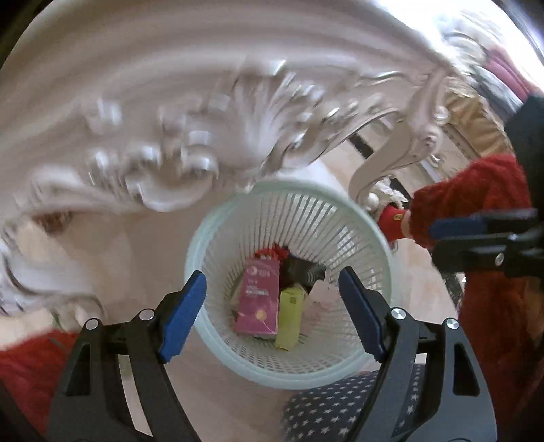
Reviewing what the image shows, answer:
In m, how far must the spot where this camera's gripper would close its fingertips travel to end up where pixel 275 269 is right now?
0.177

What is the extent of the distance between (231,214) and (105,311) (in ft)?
1.261

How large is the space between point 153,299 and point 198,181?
0.350 m

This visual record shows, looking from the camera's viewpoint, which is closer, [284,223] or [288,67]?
[288,67]

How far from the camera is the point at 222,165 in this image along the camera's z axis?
0.163 m

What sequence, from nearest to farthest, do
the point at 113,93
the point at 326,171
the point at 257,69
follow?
the point at 113,93, the point at 257,69, the point at 326,171

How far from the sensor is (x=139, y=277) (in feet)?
1.279

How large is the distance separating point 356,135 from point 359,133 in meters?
0.030

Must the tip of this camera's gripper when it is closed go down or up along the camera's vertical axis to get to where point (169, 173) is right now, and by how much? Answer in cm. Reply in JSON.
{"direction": "up", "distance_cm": 7.1}

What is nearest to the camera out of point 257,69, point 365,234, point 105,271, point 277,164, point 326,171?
point 257,69

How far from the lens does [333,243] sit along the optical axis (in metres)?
0.320

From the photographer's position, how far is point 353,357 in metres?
0.181

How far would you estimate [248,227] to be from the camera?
0.309 meters

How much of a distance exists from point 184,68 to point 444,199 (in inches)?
15.61

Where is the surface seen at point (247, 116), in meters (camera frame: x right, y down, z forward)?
(-0.017, -0.073, 0.133)

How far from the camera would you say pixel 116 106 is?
0.267ft

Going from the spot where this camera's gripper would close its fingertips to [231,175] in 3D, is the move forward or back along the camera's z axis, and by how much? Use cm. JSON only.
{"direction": "forward", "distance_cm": 4.7}

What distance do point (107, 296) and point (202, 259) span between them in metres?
0.357

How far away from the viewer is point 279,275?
0.297 meters

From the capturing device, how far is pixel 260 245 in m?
0.362

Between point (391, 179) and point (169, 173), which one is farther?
point (391, 179)

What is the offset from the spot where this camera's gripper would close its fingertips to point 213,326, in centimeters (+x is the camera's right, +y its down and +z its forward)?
(-5.9, 7.2, 5.7)

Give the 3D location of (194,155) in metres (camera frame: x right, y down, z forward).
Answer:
(-0.057, -0.048, 0.142)

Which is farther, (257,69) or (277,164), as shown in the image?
(277,164)

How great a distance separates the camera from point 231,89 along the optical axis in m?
0.109

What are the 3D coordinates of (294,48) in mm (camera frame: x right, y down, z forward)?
(14, -109, 98)

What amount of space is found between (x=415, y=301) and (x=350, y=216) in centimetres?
44.2
